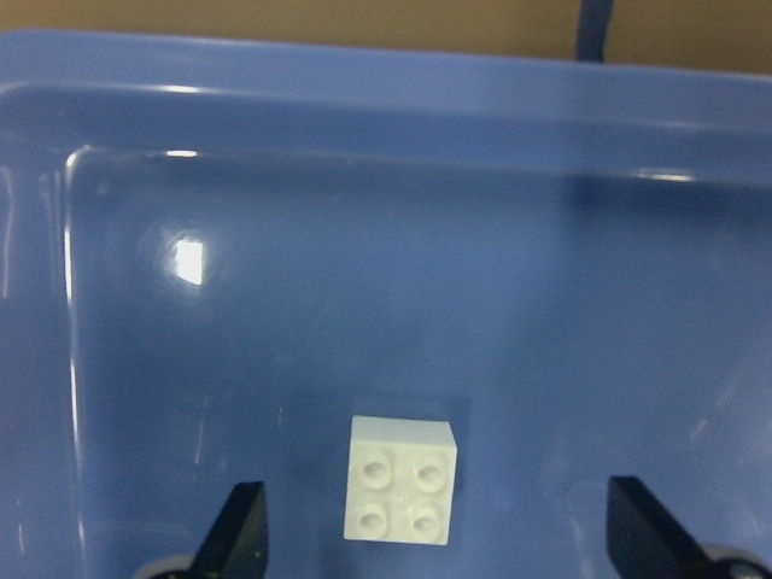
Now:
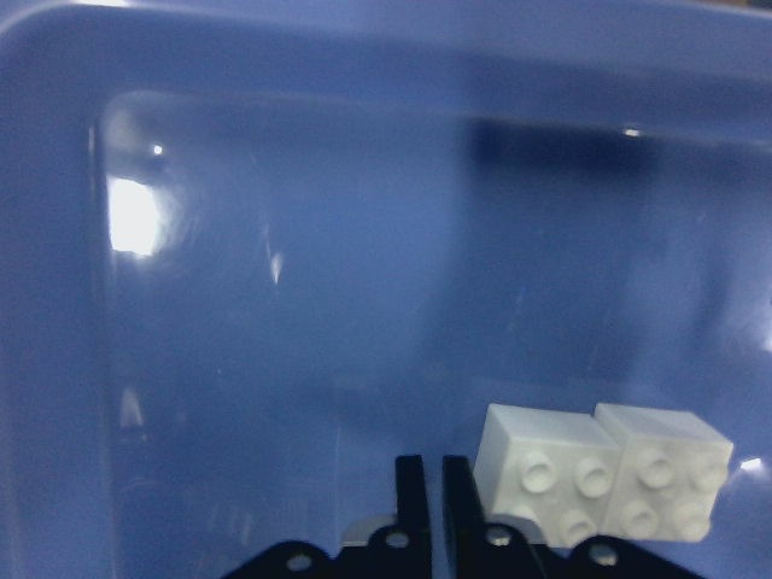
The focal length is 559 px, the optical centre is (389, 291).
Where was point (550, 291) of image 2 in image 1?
[465, 351]
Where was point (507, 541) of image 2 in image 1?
on the gripper
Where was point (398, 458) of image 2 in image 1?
on the gripper
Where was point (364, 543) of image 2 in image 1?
on the gripper
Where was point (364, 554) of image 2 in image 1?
on the gripper
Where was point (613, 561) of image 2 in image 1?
on the gripper
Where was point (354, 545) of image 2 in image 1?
on the gripper
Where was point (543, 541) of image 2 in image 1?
on the gripper
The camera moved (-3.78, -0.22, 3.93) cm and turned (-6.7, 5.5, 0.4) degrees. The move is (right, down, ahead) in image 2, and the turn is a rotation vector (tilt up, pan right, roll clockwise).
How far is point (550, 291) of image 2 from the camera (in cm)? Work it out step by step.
Match in image 1: (465, 351)
Lens distortion: small
Corrected for the turn = (465, 351) rotated by (6.7, -5.5, -0.4) degrees = (411, 285)
Parallax in x = 411 - 550 = -139 px
Pixels from centre = 411 - 389 = 22 px
Depth = (focal length × move right - pixels from centre × move ahead) / parallax = (559 × (-3.78) - 22 × 3.93) / (-139) = (-2113.02 - 86.46) / (-139) = -2199.48 / (-139) = 15.8 cm
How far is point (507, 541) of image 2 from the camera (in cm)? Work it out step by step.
Match in image 1: it moves with the camera, so can't triangulate
Depth ≈ 11.2 cm
